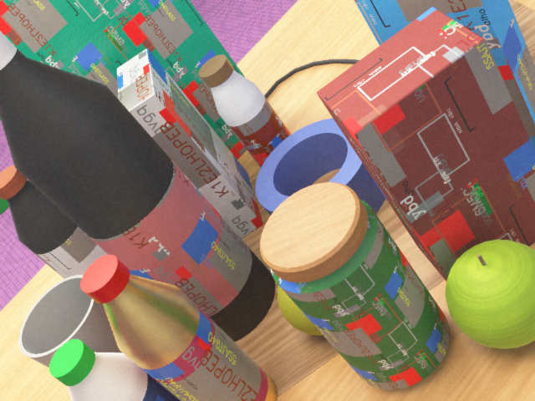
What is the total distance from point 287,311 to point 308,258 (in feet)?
0.455

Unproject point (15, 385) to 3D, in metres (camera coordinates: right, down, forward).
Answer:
(-0.260, 0.191, 0.774)

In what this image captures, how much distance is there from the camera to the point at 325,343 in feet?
1.941

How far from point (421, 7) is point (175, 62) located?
0.306 m

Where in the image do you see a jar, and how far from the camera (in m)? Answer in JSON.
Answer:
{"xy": [355, 285], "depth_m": 0.451}

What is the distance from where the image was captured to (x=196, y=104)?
2.565ft

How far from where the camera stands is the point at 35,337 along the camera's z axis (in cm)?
64.2

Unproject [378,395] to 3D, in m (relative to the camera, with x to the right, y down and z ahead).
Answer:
(0.079, 0.139, 0.535)

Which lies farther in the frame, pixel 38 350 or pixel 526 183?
pixel 38 350

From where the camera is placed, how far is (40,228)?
0.682m

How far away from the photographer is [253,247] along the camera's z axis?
2.349ft

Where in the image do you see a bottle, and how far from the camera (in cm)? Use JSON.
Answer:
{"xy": [244, 109], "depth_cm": 69.7}

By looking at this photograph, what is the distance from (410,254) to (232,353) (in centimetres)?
16.8

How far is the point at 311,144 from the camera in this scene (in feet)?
2.320

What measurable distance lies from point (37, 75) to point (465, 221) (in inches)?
12.11

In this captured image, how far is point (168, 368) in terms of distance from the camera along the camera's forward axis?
509mm

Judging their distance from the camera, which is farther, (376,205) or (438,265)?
(376,205)

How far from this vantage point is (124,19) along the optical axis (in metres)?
0.713

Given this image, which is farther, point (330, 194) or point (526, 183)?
point (526, 183)
